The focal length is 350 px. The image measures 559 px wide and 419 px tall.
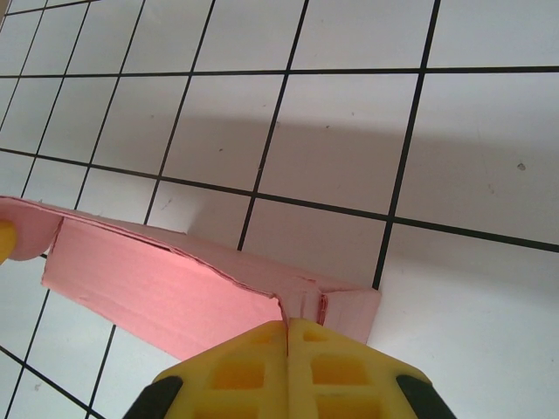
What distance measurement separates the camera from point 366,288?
0.208m

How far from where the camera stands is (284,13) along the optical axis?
28.3 cm

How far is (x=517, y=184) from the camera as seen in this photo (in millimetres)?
187

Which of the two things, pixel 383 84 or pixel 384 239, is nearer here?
pixel 384 239

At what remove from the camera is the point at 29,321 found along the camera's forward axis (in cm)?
33.6

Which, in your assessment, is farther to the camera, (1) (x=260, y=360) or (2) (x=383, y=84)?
(2) (x=383, y=84)

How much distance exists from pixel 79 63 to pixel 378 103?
0.356m

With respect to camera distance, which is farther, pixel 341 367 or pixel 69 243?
pixel 69 243

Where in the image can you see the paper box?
[167, 279]

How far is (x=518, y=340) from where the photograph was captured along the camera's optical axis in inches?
6.78

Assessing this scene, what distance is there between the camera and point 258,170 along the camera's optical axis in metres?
0.261

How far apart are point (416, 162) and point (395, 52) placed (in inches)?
3.21

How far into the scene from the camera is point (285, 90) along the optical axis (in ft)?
0.874

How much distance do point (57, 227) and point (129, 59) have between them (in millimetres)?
251

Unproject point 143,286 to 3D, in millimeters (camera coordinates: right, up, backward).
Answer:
(-59, -32, -150)

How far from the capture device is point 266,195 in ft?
0.830

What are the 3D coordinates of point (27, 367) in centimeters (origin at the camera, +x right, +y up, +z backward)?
(-23.8, -14.5, -32.2)

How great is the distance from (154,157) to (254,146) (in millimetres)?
104
